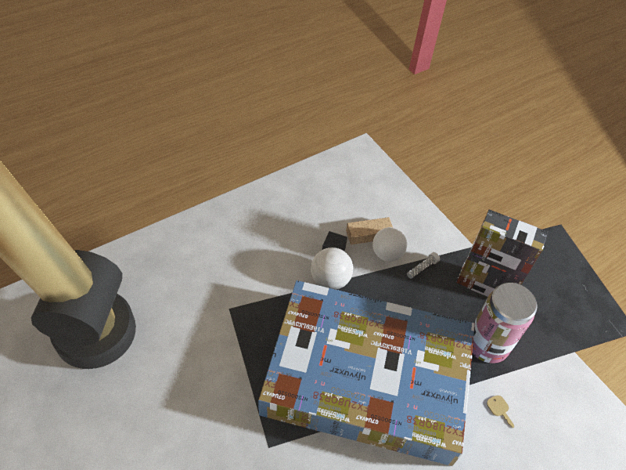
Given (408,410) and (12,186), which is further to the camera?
(408,410)

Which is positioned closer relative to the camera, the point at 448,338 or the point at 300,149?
the point at 448,338

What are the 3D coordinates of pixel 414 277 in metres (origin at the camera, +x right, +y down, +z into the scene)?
(0.167, 0.070, 1.006)

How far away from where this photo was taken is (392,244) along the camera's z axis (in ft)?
3.21

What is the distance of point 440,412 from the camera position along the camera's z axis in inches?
31.99

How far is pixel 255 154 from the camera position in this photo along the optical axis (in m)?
2.13

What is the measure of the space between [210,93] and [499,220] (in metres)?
1.65

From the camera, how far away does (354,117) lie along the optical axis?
7.467 feet

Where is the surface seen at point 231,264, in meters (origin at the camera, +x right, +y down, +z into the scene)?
(-0.134, 0.048, 1.001)

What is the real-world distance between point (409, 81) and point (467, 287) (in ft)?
5.20

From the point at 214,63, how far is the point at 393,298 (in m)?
1.72

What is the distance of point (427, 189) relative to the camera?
6.827ft

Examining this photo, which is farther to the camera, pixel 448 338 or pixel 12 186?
pixel 448 338

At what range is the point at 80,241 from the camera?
1.87 m

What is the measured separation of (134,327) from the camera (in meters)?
0.90

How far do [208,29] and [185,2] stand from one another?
8.57 inches

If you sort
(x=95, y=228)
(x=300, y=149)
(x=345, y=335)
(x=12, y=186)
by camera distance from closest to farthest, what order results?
1. (x=12, y=186)
2. (x=345, y=335)
3. (x=95, y=228)
4. (x=300, y=149)

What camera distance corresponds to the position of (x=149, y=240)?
102.1cm

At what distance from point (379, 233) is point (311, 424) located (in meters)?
0.33

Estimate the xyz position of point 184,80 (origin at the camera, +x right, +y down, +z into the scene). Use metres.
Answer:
(-0.496, -0.595, 2.345)

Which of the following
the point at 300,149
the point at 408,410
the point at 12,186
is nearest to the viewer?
the point at 12,186

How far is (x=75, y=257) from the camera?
0.77 meters

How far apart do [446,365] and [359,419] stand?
0.15 m
